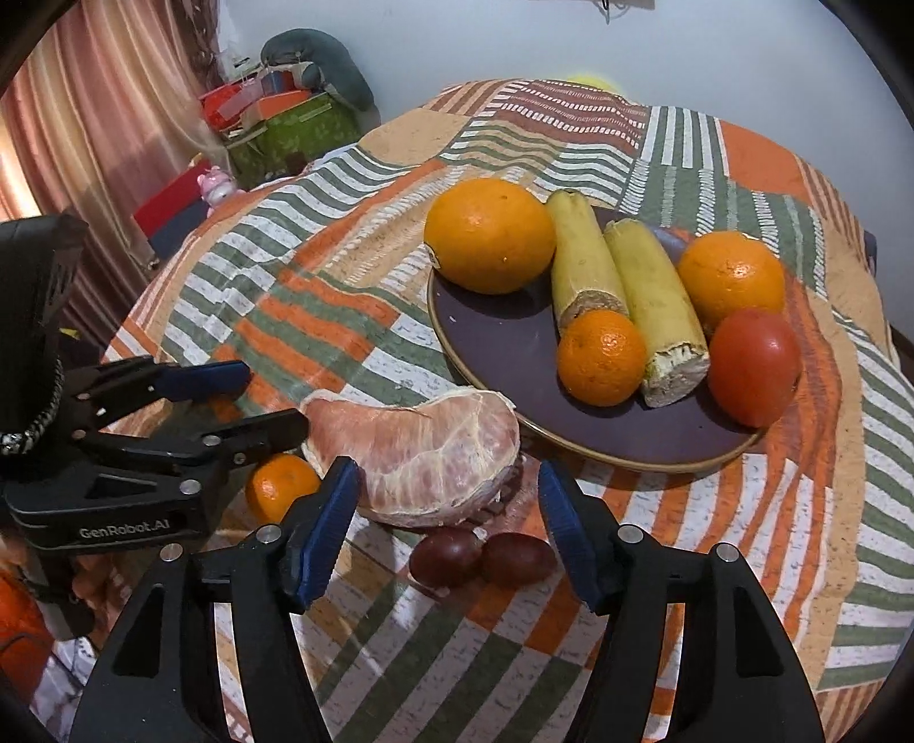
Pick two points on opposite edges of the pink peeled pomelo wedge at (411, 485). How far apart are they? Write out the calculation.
Physical span ≈ 4.3 cm
Edge pixels: (410, 407), (412, 528)
Span in pixels = √((412 − 410)² + (528 − 407)²) = 121 px
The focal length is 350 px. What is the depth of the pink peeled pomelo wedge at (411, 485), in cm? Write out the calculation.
Depth = focal length × physical span / span in pixels = 350 × 4.3 / 121 = 12.4 cm
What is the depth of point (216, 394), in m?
0.171
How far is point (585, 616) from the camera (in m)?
0.097
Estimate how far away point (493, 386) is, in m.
0.132
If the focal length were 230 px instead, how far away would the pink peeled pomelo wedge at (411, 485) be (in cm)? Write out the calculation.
Depth = focal length × physical span / span in pixels = 230 × 4.3 / 121 = 8.2 cm
